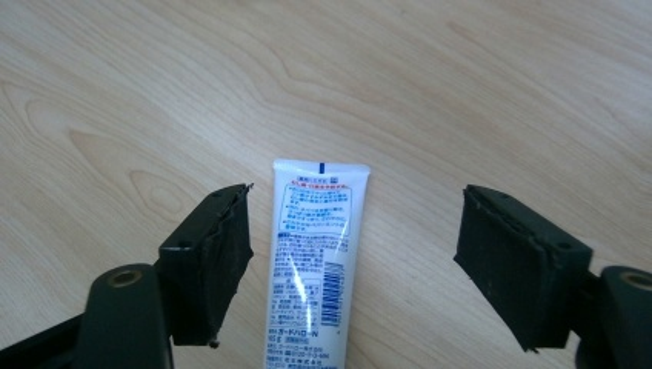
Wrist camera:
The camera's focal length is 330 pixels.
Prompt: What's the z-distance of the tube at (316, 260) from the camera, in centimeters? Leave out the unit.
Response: 18.3

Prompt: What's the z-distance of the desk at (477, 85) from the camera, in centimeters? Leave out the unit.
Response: 23.5

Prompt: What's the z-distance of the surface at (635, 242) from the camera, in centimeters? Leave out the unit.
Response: 20.4

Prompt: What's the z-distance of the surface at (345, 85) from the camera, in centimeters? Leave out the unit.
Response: 23.7

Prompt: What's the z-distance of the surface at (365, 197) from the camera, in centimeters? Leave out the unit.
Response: 21.1

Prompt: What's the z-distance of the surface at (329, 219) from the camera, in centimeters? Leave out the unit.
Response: 19.5

